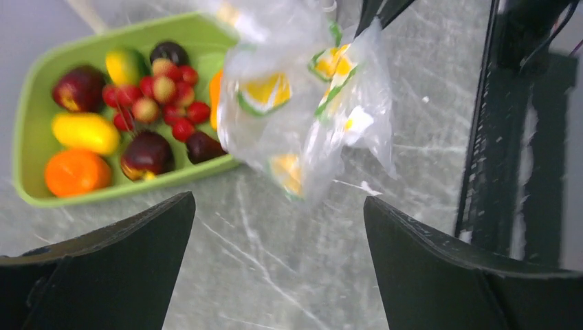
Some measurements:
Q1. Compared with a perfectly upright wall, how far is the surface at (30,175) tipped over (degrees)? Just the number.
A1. 21

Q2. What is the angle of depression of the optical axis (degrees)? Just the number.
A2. 68

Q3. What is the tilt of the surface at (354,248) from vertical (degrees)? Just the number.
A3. 90

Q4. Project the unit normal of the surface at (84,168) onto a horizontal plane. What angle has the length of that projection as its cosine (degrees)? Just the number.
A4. 72

